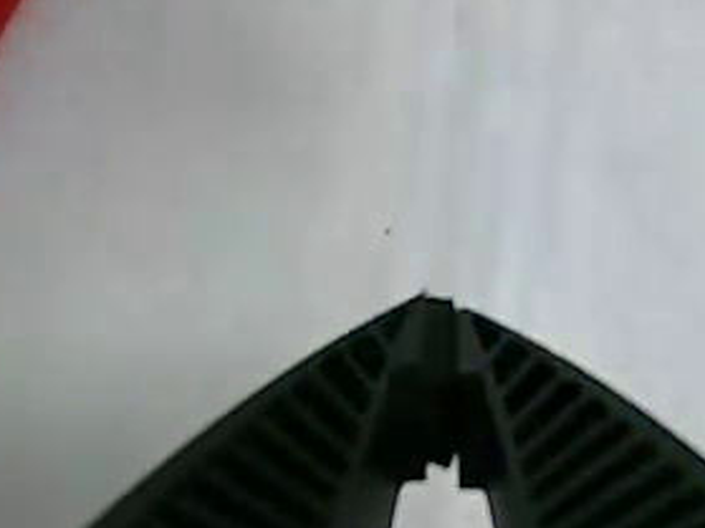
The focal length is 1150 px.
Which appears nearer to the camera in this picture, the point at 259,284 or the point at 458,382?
the point at 458,382

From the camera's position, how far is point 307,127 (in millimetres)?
168

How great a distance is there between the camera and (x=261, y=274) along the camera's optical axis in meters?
0.177

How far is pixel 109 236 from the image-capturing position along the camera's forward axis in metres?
0.180

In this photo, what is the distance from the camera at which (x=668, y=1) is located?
152 millimetres

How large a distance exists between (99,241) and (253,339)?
2.8cm

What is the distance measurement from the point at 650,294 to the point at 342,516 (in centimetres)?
8.0

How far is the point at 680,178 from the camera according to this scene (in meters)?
0.159

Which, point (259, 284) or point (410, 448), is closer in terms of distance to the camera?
point (410, 448)

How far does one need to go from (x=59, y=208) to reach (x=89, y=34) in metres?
0.027

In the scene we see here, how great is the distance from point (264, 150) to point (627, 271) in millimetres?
56

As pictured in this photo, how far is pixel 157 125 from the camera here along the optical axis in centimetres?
17.3

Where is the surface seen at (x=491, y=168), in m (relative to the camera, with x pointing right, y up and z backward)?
(0.020, 0.014, -0.165)

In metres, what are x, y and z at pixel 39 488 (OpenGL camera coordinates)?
(-0.049, -0.035, -0.195)

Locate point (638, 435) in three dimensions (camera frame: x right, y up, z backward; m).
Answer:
(0.026, -0.016, -0.105)

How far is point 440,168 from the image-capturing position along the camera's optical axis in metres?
0.166

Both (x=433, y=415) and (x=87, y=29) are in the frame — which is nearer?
(x=433, y=415)

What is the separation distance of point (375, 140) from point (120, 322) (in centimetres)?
5.0

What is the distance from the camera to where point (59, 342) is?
0.187 m

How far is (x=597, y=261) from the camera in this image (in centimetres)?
16.5

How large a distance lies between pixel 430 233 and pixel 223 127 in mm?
34
